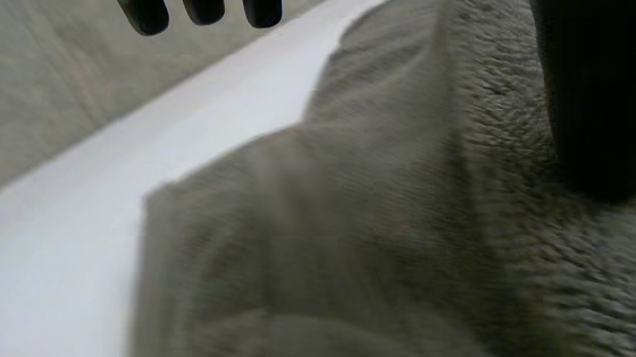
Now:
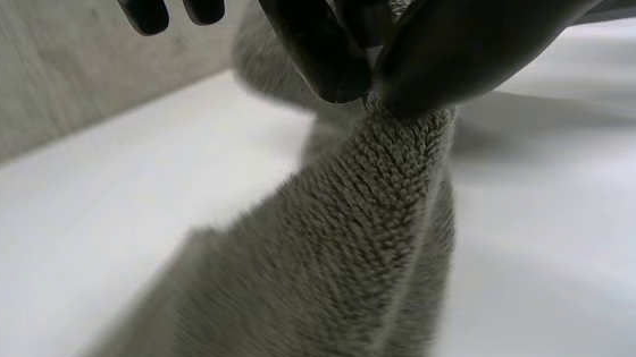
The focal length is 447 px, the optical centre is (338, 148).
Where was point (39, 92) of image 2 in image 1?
[63, 78]
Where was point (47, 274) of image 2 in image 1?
[90, 293]
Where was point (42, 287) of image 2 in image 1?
[85, 312]
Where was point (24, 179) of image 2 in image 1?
[59, 179]
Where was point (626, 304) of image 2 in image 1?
out of view
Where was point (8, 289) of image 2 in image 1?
[41, 319]
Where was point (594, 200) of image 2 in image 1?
out of view
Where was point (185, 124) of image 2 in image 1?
[237, 89]
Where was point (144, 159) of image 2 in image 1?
[196, 134]
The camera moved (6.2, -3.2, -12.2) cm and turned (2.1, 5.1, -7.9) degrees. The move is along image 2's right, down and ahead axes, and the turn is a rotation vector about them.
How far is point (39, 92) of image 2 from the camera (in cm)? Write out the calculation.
Match in image 1: (63, 78)
Lens distortion: small
Without the rotation = (63, 78) rotated by (-2.1, -5.1, 7.9) degrees = (19, 49)
Shift in y = 49 − 92 = -43 px
Pixels from centre = 49 − 148 = -99 px
Depth = (focal length × move down − pixels from centre × move ahead) ÷ shift = (447 × (-3.2) − (-99) × (-12.2)) ÷ (-43) = (-1430.4 − 1207.8) ÷ (-43) = -2638.2 ÷ (-43) = 61.4 cm
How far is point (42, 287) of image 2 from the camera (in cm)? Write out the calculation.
Match in image 1: (85, 312)
Lens distortion: small
Without the rotation = (85, 312) rotated by (-2.1, -5.1, 7.9) degrees = (2, 299)
Shift in x = 2 − 42 = -40 px
Pixels from centre = 2 − 338 = -336 px
Depth = (focal length × move right − pixels from centre × move ahead) ÷ shift = (447 × 6.2 − (-336) × (-12.2)) ÷ (-40) = (2771.4 − 4099.2) ÷ (-40) = -1327.8 ÷ (-40) = 33.2 cm
